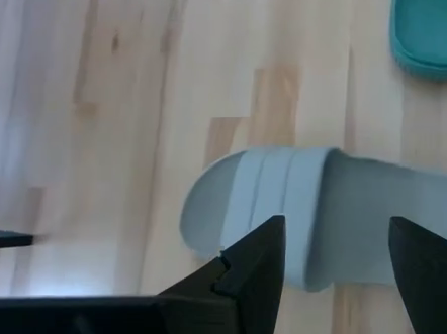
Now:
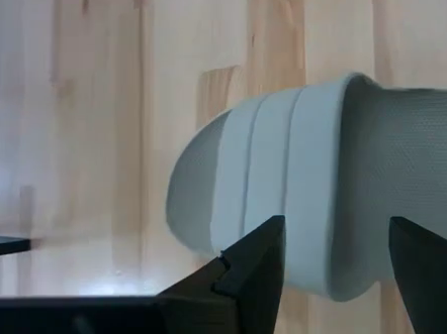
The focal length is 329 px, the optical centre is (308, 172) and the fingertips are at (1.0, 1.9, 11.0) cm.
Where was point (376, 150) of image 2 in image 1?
[340, 196]
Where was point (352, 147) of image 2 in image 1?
[327, 194]
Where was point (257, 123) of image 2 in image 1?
[264, 168]
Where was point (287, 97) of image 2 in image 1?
[287, 154]
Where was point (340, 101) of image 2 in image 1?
[322, 163]
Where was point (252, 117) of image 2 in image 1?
[260, 163]
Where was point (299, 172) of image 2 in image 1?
[292, 207]
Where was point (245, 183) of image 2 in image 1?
[252, 210]
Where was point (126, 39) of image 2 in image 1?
[151, 79]
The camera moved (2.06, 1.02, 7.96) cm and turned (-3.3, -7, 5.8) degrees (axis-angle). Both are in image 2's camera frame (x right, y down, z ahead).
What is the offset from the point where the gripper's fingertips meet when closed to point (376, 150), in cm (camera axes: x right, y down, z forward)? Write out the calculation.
Same point in image 1: (340, 196)
Lens distortion: small
Corrected for the turn = (340, 196) rotated by (3.3, 7, -5.8) degrees = (382, 172)
Disparity in y = 172 - 150 = 22 px
Pixels from centre = 172 - 172 = 0 px
Depth = (focal length · move down - pixels from centre · move ahead) / disparity = (329 · 1.02 - 0 · 7.96) / 22 = (335.58 - 0) / 22 = 335.58 / 22 = 15.3 cm
Right of the camera = (x - centre x) · depth / focal length = (376 - 308) · 15.3 / 329 = 3.2 cm
Down from the camera = (y - centre y) · depth / focal length = (150 - 172) · 15.3 / 329 = -1.0 cm
From the fingertips = (right, down, depth) - fingertips = (3.2, -1.0, 15.3) - (1.0, 1.9, 11.0) = (2.2, -2.9, 4.3) cm
Between the fingers? no
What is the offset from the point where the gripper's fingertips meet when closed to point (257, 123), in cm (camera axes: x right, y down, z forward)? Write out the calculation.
Same point in image 1: (264, 168)
Lens distortion: small
Corrected for the turn = (264, 168) rotated by (3.3, 7, -5.8) degrees = (303, 152)
Disparity in x = 303 - 257 = 46 px
Pixels from centre = 303 - 308 = -5 px
Depth = (focal length · move right - pixels from centre · move ahead) / disparity = (329 · 2.06 - (-5) · 7.96) / 46 = (677.74 - (-39.8)) / 46 = 717.54 / 46 = 15.6 cm
Right of the camera = (x - centre x) · depth / focal length = (257 - 308) · 15.6 / 329 = -2.4 cm
Down from the camera = (y - centre y) · depth / focal length = (123 - 172) · 15.6 / 329 = -2.3 cm
From the fingertips = (right, down, depth) - fingertips = (-2.4, -2.3, 15.6) - (1.0, 1.9, 11.0) = (-3.4, -4.2, 4.6) cm
Between the fingers? no
